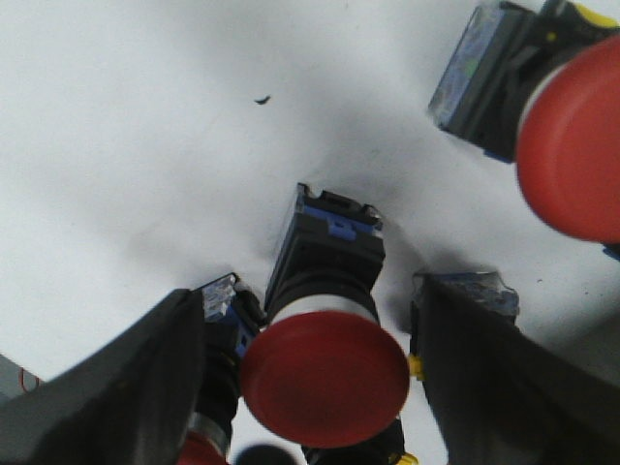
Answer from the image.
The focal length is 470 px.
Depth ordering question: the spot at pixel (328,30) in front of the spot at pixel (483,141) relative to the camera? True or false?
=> false
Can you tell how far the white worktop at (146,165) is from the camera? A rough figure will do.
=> ~16 cm
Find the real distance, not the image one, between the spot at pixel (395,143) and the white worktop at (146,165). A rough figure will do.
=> ~9 cm
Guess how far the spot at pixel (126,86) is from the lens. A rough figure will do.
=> ~15 cm
